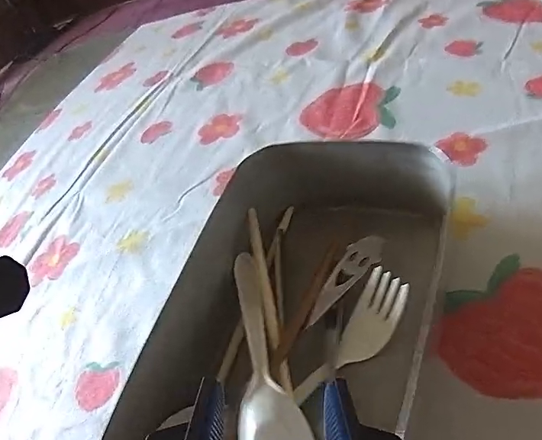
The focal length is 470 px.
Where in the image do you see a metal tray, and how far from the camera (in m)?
(417,190), 0.255 m

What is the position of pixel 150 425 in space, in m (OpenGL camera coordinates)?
(-0.057, -0.095, -0.200)

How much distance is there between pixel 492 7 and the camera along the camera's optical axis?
43.3 cm

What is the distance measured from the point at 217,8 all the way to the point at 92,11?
1.185 m

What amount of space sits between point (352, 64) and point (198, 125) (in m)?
0.153

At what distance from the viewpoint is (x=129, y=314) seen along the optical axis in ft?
0.971

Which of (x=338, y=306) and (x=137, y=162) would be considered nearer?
(x=338, y=306)

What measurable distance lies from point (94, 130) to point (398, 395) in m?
0.448

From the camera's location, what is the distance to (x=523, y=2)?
0.426 metres

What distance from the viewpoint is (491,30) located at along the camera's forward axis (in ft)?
1.309

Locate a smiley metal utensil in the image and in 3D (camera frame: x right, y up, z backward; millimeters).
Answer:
(348, 268), at (40, -24, -238)

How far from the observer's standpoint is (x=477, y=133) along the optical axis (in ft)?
1.000

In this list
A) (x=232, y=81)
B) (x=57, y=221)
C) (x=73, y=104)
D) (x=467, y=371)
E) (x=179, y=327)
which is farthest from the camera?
(x=73, y=104)

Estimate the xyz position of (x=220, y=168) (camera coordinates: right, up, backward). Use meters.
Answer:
(-0.040, 0.041, -0.370)

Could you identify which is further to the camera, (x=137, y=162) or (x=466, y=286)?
(x=137, y=162)

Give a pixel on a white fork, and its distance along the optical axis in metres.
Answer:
(372, 316), 0.222 metres

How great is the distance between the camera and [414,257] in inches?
9.89

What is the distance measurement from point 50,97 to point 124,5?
919mm

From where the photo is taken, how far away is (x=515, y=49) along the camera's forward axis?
0.365m

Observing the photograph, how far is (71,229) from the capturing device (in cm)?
38.8
